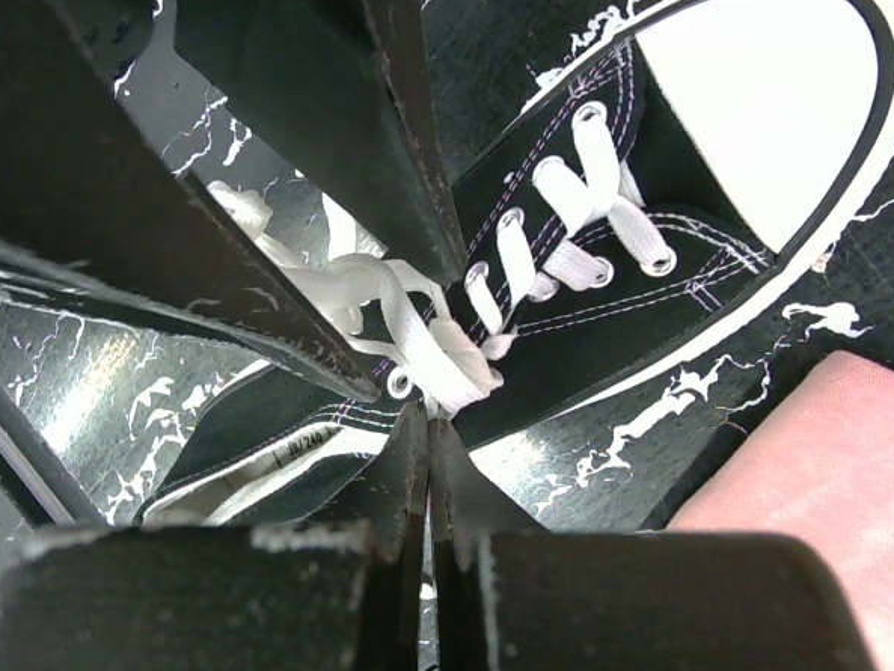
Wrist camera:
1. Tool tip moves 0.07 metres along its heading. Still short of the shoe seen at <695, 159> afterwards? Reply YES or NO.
NO.
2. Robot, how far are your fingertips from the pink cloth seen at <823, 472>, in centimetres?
Approximately 11.4 centimetres.
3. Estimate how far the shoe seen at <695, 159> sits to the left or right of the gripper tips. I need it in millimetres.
Right by 68 millimetres.
